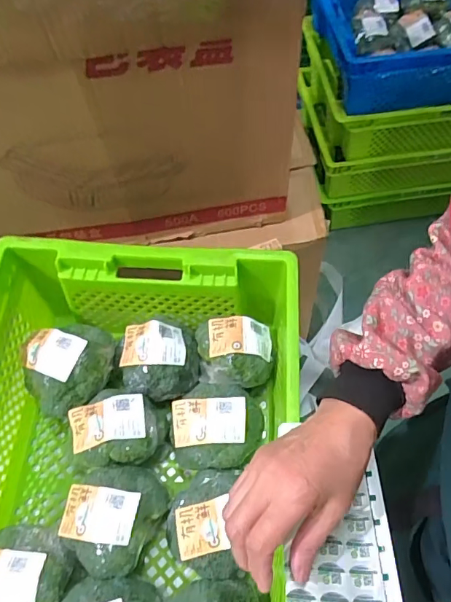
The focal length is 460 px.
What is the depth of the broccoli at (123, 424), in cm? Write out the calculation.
Opposite edges: (69, 428), (168, 428)
Actual span ≈ 13.7 cm
Apparent span = 168 - 69 = 99 px
Distance = focal length · actual span / apparent span = 460 · 13.7 / 99 = 63.7 cm
